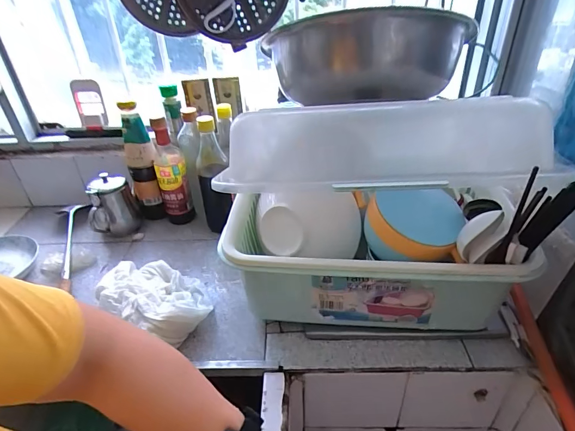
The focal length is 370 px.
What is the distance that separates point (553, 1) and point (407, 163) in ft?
1.446

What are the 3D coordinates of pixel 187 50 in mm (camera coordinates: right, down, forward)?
(-210, -344, 774)

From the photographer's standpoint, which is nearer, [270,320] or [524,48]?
[270,320]

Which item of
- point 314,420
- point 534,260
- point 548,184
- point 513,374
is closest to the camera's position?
point 548,184

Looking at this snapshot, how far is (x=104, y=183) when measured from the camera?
2.506 ft

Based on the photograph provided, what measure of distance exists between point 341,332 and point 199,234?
38.1cm

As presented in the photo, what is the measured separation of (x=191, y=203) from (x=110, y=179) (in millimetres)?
172

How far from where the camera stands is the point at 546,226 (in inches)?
16.87

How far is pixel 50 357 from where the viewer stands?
0.259 meters

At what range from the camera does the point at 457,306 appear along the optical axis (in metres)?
0.506

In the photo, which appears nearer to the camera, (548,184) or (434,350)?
(548,184)

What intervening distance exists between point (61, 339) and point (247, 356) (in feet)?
1.063

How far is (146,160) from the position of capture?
0.766m

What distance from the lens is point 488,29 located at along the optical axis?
718 millimetres

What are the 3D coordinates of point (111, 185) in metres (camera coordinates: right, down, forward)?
(-0.365, -0.063, 0.769)

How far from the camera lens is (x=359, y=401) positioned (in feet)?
1.887

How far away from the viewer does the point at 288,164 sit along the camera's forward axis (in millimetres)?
513

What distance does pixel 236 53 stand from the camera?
737 mm

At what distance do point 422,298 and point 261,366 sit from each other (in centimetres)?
24.9

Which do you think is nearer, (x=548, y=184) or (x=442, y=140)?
(x=548, y=184)

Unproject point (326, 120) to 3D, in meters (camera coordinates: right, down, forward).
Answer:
(0.047, -0.115, 0.450)

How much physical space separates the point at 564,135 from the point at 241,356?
57.1 centimetres

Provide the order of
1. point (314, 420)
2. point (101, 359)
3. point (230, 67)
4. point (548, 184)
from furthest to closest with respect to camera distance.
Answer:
point (230, 67) → point (314, 420) → point (548, 184) → point (101, 359)
